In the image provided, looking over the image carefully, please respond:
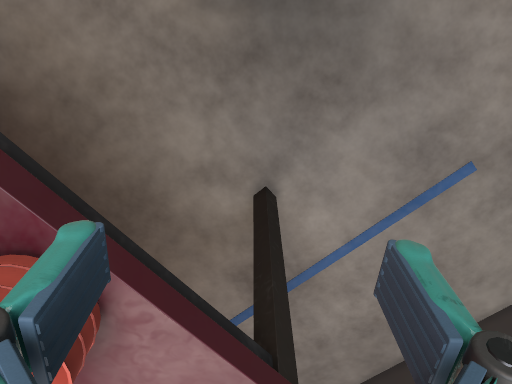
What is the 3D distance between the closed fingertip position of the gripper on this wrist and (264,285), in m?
0.705

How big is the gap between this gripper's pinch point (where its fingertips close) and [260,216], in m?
0.951

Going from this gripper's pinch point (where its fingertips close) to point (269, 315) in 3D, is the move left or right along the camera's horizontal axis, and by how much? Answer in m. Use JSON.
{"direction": "right", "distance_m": 0.030}

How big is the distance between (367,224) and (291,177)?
323 mm

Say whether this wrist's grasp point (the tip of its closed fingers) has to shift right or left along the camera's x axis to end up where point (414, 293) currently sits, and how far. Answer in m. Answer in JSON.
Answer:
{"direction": "right", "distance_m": 0.049}

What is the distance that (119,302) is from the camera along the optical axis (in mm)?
469

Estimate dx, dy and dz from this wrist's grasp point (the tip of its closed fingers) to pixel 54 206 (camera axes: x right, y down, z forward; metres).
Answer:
(-0.232, -0.007, 0.306)

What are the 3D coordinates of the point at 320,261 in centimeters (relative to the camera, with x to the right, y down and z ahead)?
(23.3, 25.1, 135.9)

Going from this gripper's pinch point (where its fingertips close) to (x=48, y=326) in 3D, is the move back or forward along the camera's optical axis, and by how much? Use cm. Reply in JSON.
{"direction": "back", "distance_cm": 3.9}

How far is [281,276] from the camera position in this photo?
33.94 inches

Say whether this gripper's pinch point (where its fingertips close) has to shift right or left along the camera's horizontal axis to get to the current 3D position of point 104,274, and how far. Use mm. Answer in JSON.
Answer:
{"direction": "left", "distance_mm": 49}

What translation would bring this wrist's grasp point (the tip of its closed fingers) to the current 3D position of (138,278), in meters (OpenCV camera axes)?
(-0.146, 0.086, 0.344)

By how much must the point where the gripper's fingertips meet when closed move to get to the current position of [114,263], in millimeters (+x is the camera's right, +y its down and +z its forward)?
(-170, 64, 326)

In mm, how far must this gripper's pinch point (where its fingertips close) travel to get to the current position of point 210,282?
1319

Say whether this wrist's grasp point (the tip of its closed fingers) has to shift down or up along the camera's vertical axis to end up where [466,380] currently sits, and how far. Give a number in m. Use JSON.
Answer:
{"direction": "down", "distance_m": 0.017}

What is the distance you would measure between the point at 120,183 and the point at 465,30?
1.104 meters

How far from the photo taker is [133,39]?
40.30 inches

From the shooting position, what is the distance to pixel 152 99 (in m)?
1.097

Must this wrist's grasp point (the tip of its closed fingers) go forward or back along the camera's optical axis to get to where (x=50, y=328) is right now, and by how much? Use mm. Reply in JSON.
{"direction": "back", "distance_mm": 39}

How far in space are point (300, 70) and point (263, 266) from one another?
1.838 ft
